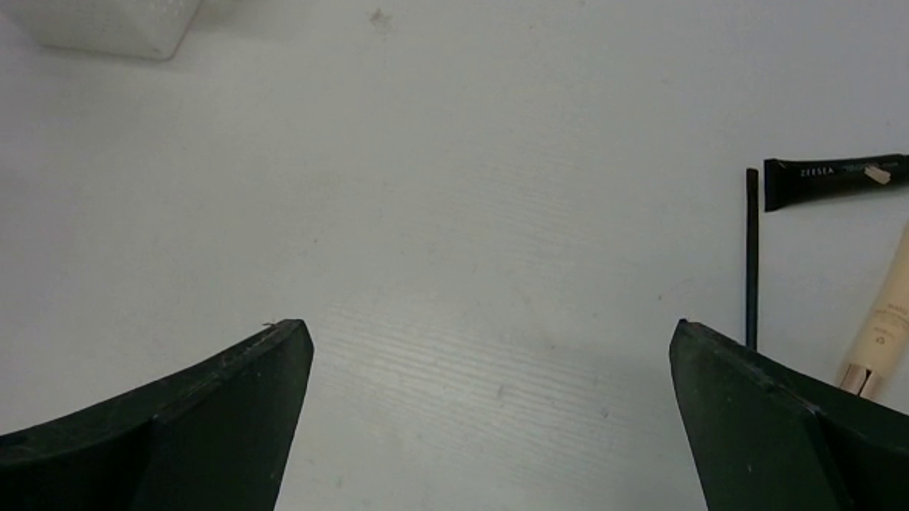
Sweeping your eyes across from the right edge, would the tan tube at (906,298) be seen after or before the midpoint?
before
Were the tan tube at (906,298) moved across to the gripper's other side, would it appear right of the gripper in the image?
no
